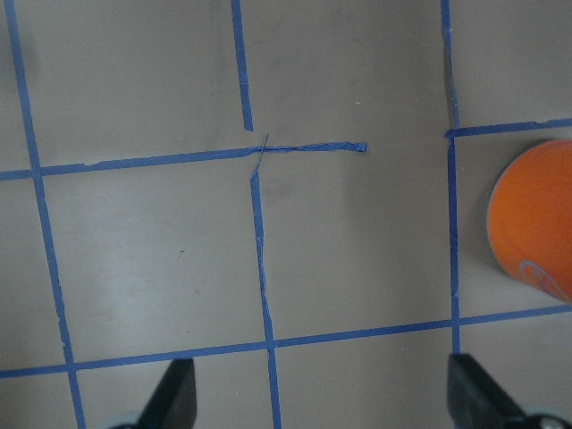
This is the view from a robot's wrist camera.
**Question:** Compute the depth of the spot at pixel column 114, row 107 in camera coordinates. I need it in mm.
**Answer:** 467 mm

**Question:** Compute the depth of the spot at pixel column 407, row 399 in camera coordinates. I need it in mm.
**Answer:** 553 mm

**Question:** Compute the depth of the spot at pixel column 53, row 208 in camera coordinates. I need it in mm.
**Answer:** 480 mm

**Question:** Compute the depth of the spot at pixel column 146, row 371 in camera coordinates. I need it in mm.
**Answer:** 521 mm

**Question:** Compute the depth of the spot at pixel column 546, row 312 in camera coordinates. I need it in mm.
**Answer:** 547 mm

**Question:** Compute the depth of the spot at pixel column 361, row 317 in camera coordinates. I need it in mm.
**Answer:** 530 mm

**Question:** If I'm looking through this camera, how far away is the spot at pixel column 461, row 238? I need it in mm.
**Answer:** 522 mm

